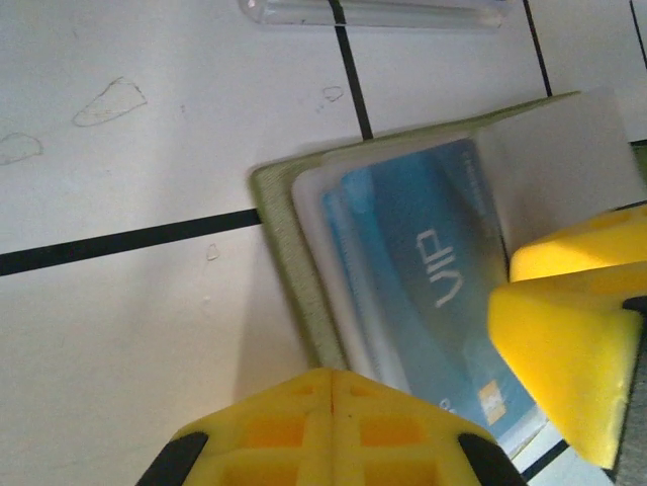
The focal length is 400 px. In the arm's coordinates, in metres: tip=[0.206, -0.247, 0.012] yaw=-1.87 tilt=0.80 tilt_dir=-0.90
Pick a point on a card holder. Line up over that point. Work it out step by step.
Card holder: at (289, 254)
Where the gripper would land: (317, 388)
Gap right in the picture ≈ -0.009 m
Gap up in the picture ≈ 0.032 m
Picture right, in the arm's axes = (cos(yaw), sin(yaw)) = (cos(-1.87), sin(-1.87)) = (-0.295, -0.956)
Picture up, in the arm's axes = (-sin(yaw), cos(yaw)) = (0.956, -0.295)
Move = gap right × picture right + gap up × picture up = -0.009 × (-0.295, -0.956) + 0.032 × (0.956, -0.295) = (0.033, -0.001) m
New position = tip + move = (0.206, -0.247) + (0.033, -0.001) = (0.239, -0.248) m
Length of the move = √(0.033² + (-0.001)²) = 0.033 m
Lined up before moving (within 0.02 m)? 0.033 ≥ 0.02, so no
